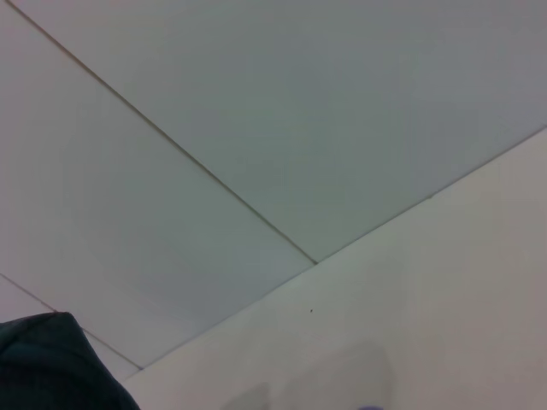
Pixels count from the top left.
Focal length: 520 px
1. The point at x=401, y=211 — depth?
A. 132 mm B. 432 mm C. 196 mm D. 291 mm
B
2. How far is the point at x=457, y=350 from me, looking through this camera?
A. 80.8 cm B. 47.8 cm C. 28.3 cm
C
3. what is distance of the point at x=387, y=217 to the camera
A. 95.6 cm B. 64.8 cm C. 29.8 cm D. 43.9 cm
D
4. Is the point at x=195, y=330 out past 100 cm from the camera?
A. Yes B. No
B
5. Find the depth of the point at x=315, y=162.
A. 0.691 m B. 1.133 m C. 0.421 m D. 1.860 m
C
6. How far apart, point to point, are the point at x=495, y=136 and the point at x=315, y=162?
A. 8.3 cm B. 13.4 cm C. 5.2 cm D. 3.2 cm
B
